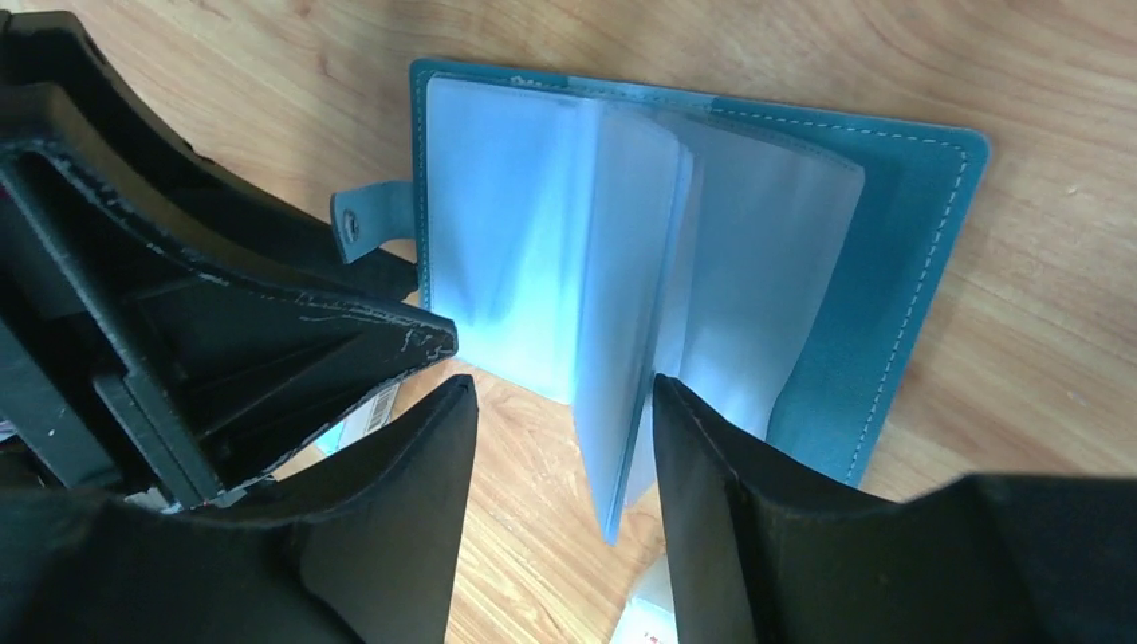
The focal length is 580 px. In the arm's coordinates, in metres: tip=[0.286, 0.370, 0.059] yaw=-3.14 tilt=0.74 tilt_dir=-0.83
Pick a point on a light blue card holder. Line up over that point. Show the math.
Light blue card holder: pixel (688, 222)
Where the gripper would land: (586, 355)
Offset right in the picture ≈ 0.027 m
Offset up in the picture ≈ 0.041 m
Picture right, in the arm's axes = (cos(yaw), sin(yaw)) = (cos(-3.14), sin(-3.14)) = (-1.000, -0.002)
Picture up, in the arm's axes = (-sin(yaw), cos(yaw)) = (0.002, -1.000)
Move = offset right × picture right + offset up × picture up = 0.027 × (-1.000, -0.002) + 0.041 × (0.002, -1.000) = (-0.027, -0.041) m
Goal = tip + move = (0.286, 0.370) + (-0.027, -0.041) = (0.259, 0.329) m
Length of the move = √((-0.027)² + (-0.041)²) = 0.049 m
Lined up to begin with (within 0.02 m)? 0.049 ≥ 0.02, so no
